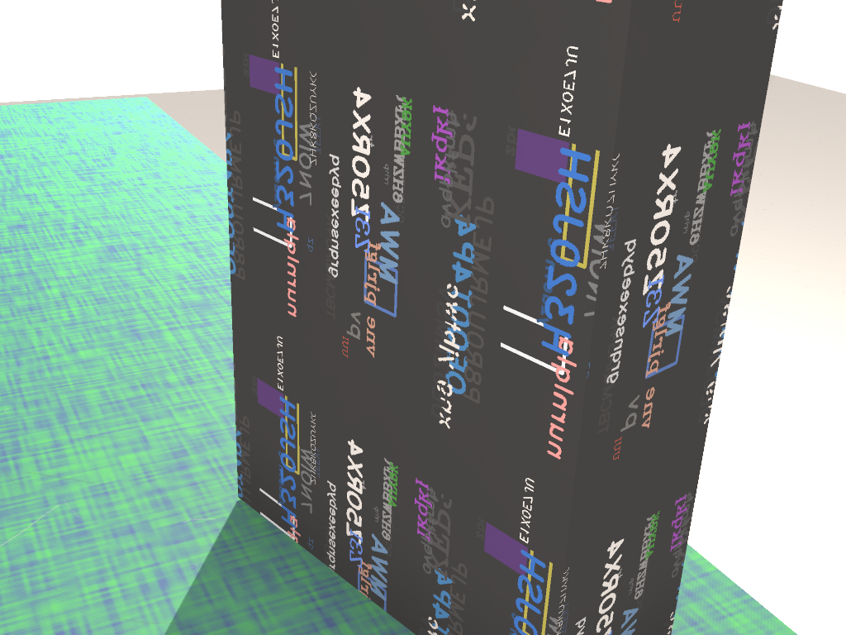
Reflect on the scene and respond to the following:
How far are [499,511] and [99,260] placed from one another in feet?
1.288

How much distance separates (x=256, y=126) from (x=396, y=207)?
0.065m

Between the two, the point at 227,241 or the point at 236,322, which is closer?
the point at 236,322

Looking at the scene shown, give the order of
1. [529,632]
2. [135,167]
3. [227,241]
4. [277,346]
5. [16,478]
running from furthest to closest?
[135,167], [227,241], [16,478], [277,346], [529,632]

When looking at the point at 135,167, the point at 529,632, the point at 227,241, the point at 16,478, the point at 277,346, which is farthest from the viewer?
the point at 135,167

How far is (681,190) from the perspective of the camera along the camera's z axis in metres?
0.244

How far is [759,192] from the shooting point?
3653 mm

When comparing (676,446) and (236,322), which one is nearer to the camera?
(676,446)

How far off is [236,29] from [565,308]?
14.1 centimetres

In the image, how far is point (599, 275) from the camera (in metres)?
0.232

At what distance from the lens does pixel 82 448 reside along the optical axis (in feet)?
1.356

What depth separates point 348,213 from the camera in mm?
294

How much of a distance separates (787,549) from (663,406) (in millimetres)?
1599

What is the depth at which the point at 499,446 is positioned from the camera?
0.271 meters

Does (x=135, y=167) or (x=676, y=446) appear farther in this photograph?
(x=135, y=167)

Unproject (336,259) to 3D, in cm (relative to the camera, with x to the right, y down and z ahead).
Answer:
(-2.5, -1.7, 30.3)

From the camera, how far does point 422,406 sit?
291 mm

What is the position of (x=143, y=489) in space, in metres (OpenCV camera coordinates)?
(-0.105, 0.064, 0.389)

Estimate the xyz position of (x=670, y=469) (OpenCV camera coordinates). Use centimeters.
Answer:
(6.8, 4.2, 28.7)

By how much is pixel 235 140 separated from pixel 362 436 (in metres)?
0.101

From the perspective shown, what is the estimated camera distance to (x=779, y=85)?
5499mm

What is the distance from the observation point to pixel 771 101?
5.113 meters

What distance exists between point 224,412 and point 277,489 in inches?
3.59
